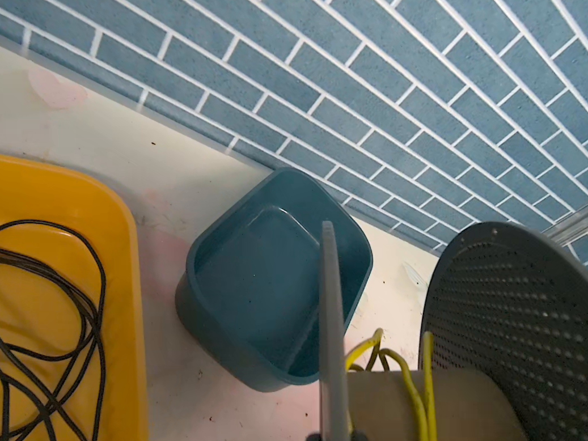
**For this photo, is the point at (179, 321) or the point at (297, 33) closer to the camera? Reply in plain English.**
The point at (179, 321).

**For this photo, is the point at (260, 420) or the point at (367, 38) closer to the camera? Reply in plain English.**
The point at (260, 420).

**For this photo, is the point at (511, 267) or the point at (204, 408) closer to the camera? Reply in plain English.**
The point at (511, 267).

